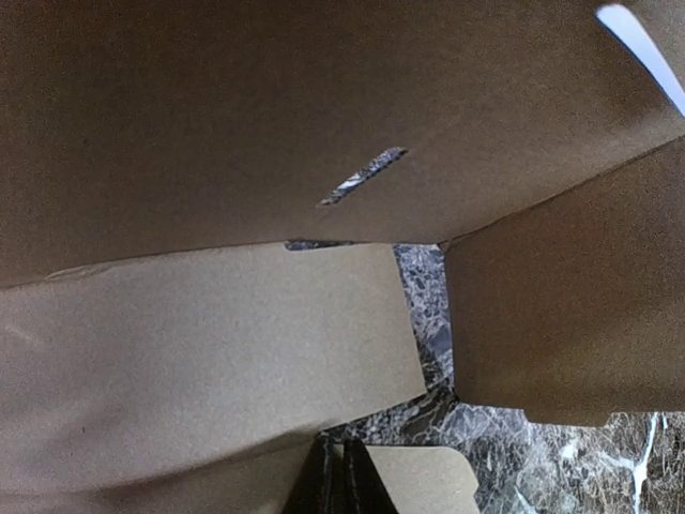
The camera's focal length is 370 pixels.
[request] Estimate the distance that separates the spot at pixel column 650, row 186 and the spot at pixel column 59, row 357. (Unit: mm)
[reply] The straight-line distance between the spot at pixel column 650, row 186 and the spot at pixel column 59, row 357 is 166 mm.
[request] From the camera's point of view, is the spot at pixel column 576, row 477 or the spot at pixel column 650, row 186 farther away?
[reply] In this photo, of the spot at pixel column 650, row 186 and the spot at pixel column 576, row 477, the more distant one is the spot at pixel column 576, row 477.
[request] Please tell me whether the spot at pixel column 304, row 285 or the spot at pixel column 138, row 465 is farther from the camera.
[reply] For the spot at pixel column 304, row 285 versus the spot at pixel column 138, row 465, the deeper object is the spot at pixel column 304, row 285.
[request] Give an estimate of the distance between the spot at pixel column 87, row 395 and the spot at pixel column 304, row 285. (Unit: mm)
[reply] A string stretched from the spot at pixel column 87, row 395 to the spot at pixel column 304, row 285 would measure 82 mm.
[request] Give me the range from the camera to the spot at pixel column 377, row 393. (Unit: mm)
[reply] In camera coordinates, the spot at pixel column 377, row 393 has a depth of 116 mm.
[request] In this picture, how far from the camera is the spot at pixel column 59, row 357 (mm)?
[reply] The camera is separated from the spot at pixel column 59, row 357 by 87 mm.
